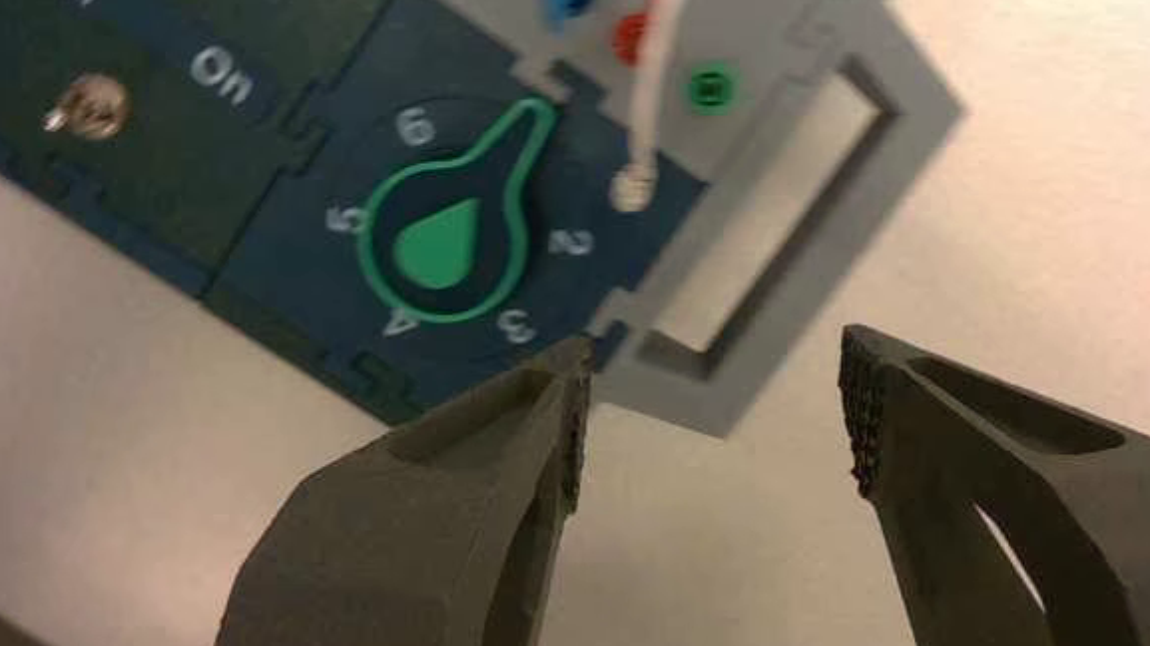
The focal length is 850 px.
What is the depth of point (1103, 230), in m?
0.33
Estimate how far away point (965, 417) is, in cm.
9.5
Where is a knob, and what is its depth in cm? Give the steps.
Pixel: (451, 234)
Opposite edges: (376, 188), (527, 219)
Apparent size = √((527 - 376)² + (219 - 188)²) = 154 px
True size ≈ 3.8 cm
Depth = focal length × true size / apparent size = 850 × 3.8 / 154 = 21.0 cm
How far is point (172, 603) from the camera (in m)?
0.34
